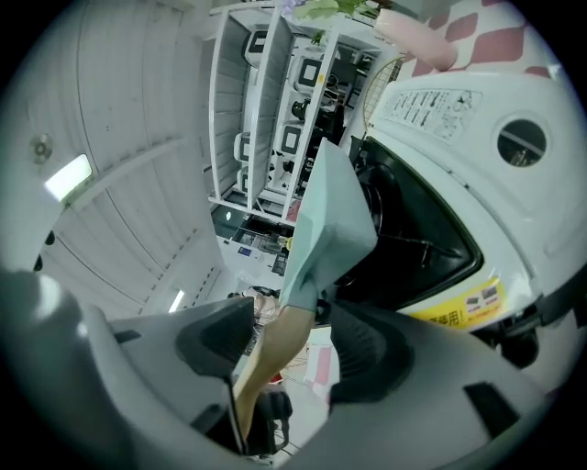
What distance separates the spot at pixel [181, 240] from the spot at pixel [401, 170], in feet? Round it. 11
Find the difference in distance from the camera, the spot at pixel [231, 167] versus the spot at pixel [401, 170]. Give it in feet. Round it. 5
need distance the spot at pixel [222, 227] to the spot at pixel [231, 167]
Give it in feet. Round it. 15
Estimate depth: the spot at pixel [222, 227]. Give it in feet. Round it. 18
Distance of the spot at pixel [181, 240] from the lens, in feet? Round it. 8
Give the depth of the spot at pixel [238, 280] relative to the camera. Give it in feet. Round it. 14
